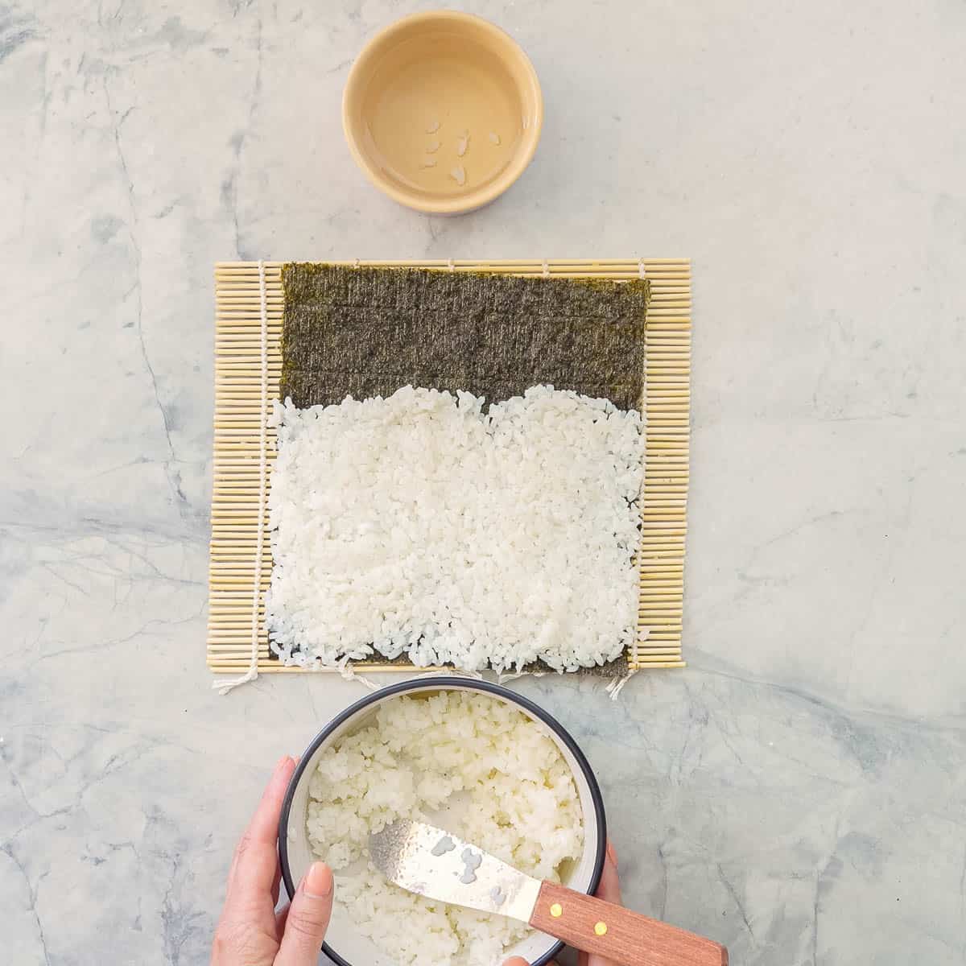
The longest measurement of the stainless steel spatula blade is around 8.4 cm.
To fit around the layer of white sushi rice near (457, 528), the fingers should spread 18.7 cm.
Going straight from the stainless steel spatula blade near (450, 870) to the bamboo sushi rolling mat near (258, 452) covers 23.1 cm.
The nori sheet near (459, 338) is approximately 18.4 cm in width.
The true width of the small ceramic ramekin near (443, 111) is 10.1 cm.
Width-wise, the stainless steel spatula blade comes in at 3.0 cm.
The true width of the bamboo sushi rolling mat is 24.5 cm.
